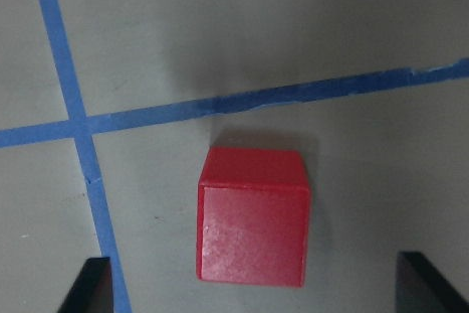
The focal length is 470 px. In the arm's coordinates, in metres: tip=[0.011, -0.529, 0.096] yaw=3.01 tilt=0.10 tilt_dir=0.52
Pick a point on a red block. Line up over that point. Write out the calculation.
Red block: pixel (253, 218)
Spot straight below the gripper: (251, 212)
Offset right in the picture ≈ 0.001 m
Offset up in the picture ≈ -0.003 m
Picture right, in the arm's axes = (cos(yaw), sin(yaw)) = (cos(3.01), sin(3.01)) = (-0.991, 0.131)
Picture up, in the arm's axes = (-sin(yaw), cos(yaw)) = (-0.131, -0.991)
Move = offset right × picture right + offset up × picture up = 0.001 × (-0.991, 0.131) + (-0.003) × (-0.131, -0.991) = (-0.001, 0.003) m
New position = tip + move = (0.011, -0.529) + (-0.001, 0.003) = (0.010, -0.526) m
Distance to move = √((-0.001)² + 0.003²) = 0.003 m
Lined up already (within 0.02 m)? 0.003 < 0.02, so yes
